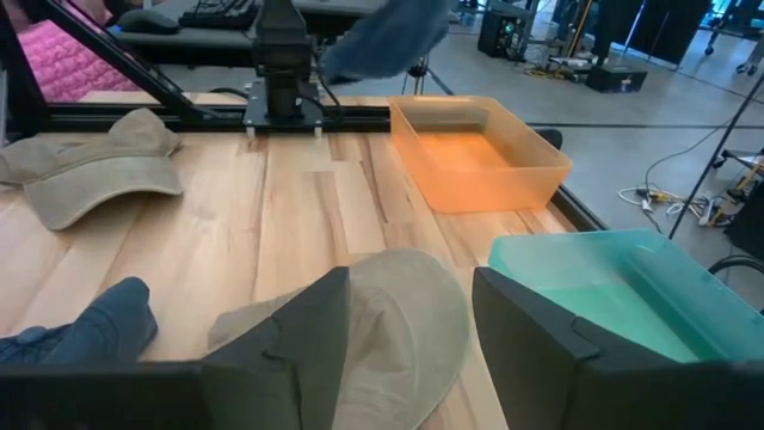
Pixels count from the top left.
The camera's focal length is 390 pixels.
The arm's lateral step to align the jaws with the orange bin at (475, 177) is 10.1 cm to the right.
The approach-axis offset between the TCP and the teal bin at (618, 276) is 26.1 cm.
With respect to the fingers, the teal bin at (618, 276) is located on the right.
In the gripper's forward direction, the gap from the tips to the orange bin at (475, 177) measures 34.9 cm.
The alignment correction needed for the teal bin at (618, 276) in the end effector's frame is 23.9 cm to the right and 14.5 cm down.
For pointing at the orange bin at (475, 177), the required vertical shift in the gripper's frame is down.
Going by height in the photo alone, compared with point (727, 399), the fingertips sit higher.
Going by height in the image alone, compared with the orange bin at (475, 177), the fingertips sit lower.
